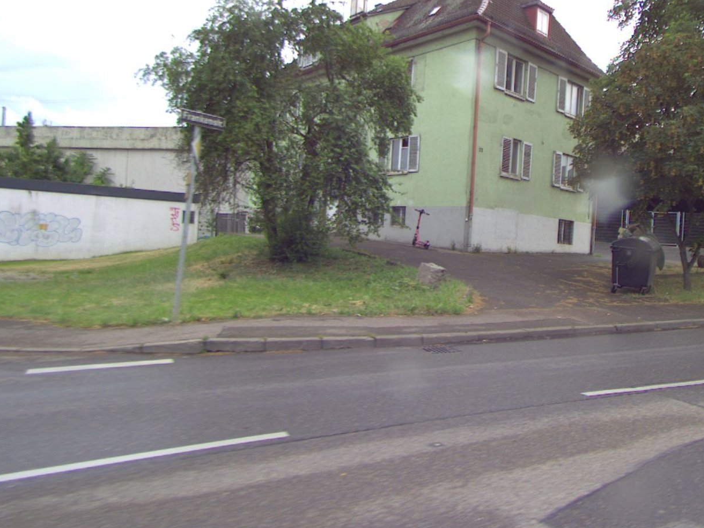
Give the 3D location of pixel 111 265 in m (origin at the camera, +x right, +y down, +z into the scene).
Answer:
(-7.85, 0.02, 19.92)

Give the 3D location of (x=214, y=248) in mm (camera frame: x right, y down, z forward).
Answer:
(-4418, -481, 19200)

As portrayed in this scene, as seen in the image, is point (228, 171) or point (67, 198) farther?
point (67, 198)

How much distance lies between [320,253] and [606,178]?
8561 millimetres

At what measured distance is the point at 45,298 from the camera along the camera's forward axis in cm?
1125

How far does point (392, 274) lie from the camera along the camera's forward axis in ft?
41.4

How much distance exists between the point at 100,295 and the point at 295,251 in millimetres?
5585

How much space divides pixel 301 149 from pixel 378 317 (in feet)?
18.1

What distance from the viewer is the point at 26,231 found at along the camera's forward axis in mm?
25983

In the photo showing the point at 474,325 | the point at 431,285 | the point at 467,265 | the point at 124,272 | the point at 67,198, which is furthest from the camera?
the point at 67,198

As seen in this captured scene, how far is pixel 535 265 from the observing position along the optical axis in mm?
16526

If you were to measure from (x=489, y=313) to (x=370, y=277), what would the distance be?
11.2 ft

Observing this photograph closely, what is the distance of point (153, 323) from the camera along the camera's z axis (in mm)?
8935

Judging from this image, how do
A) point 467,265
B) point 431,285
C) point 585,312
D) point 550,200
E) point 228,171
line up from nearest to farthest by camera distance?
point 585,312, point 431,285, point 228,171, point 467,265, point 550,200

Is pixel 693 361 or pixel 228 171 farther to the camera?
pixel 228 171

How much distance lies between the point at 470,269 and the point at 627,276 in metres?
4.07

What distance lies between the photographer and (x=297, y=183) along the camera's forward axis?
1348cm

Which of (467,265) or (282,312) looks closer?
(282,312)

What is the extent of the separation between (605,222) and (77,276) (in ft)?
144

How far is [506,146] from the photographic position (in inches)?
793

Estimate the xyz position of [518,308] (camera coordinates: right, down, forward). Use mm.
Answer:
(3259, 843, 10906)

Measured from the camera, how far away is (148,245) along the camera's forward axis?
2695 centimetres

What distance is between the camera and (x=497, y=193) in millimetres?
20009
